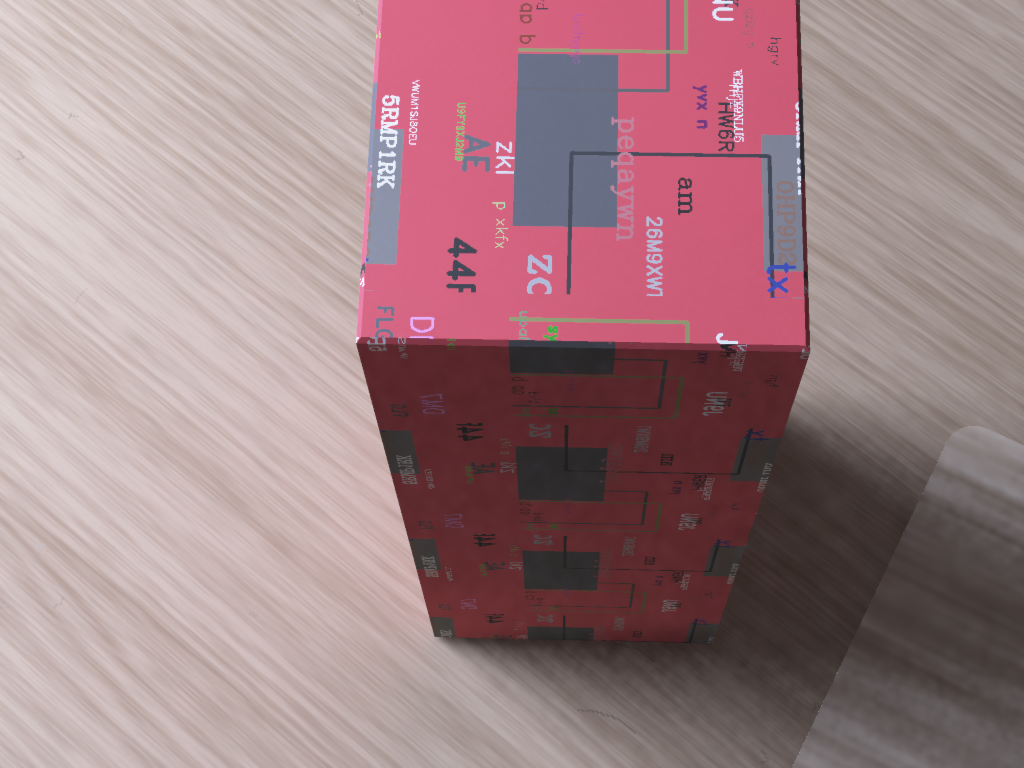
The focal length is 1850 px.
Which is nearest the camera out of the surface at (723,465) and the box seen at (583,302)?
the box seen at (583,302)

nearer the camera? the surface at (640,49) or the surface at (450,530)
the surface at (640,49)

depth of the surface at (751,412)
0.311 metres

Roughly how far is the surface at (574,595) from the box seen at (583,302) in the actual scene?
0.152 metres

